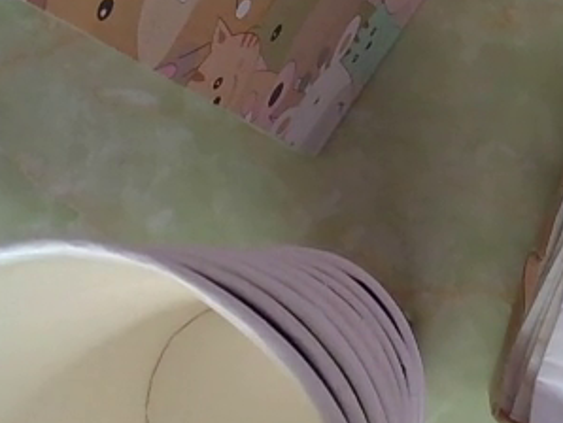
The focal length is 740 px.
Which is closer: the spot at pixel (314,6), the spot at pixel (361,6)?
The spot at pixel (314,6).
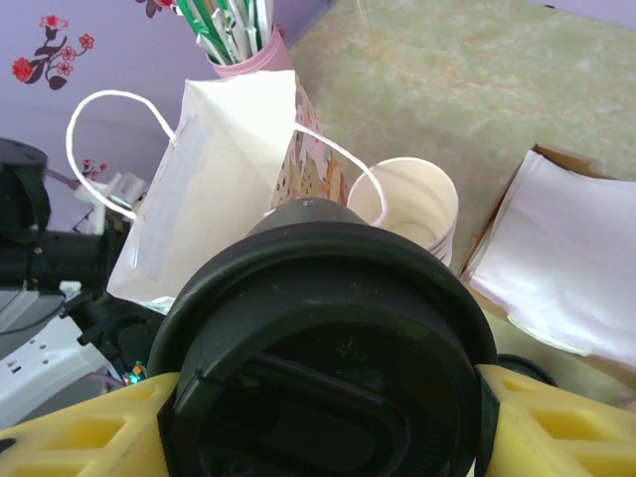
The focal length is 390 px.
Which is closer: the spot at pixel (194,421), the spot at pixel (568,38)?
The spot at pixel (194,421).
